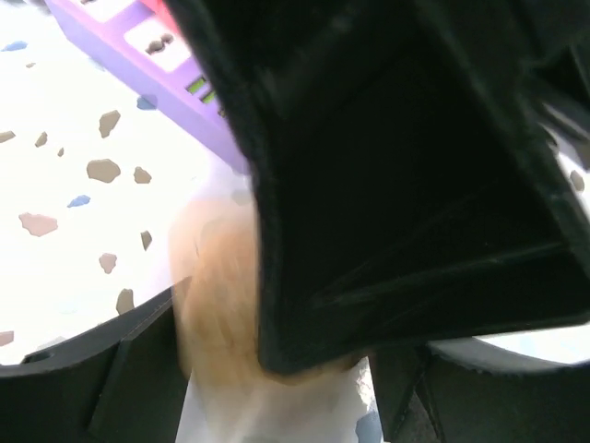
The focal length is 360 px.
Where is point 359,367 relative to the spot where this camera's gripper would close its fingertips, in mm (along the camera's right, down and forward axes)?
(36, 43, 19)

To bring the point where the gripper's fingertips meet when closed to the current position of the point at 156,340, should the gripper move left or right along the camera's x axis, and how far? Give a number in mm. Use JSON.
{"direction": "left", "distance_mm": 32}

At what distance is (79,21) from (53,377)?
0.653ft

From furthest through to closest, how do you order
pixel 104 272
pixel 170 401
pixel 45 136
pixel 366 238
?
pixel 45 136, pixel 104 272, pixel 170 401, pixel 366 238

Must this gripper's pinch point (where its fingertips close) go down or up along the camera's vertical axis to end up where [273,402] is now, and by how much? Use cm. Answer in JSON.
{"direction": "down", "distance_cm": 5.5}

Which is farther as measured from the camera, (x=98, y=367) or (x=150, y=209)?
(x=150, y=209)

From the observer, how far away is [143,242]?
0.591 feet

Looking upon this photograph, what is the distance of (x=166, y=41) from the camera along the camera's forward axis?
188 millimetres

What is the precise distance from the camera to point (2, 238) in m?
0.175

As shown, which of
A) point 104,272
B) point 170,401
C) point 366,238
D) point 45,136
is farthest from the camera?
point 45,136

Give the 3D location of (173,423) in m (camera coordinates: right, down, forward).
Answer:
(-0.040, 0.063, 0.112)

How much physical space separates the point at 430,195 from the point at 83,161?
19.8 centimetres

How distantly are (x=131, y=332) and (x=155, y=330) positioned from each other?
1.1 centimetres

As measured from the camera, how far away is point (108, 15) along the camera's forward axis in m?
0.190

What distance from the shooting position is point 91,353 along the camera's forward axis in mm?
75

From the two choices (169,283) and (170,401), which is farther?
(169,283)

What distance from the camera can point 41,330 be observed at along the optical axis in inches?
6.36

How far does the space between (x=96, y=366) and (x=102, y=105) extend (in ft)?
0.602

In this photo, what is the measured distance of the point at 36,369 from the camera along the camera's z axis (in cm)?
6.2

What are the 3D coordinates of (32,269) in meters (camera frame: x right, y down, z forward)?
(-0.129, 0.021, 0.171)

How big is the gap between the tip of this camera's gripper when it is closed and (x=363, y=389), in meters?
0.066

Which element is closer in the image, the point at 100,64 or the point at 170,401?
the point at 170,401

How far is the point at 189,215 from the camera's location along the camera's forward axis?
0.188m

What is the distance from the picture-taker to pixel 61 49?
0.219 m

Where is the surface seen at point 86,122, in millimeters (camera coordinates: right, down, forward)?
(-122, -58, 202)

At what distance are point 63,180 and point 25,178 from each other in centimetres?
1.9

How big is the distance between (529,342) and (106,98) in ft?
0.875
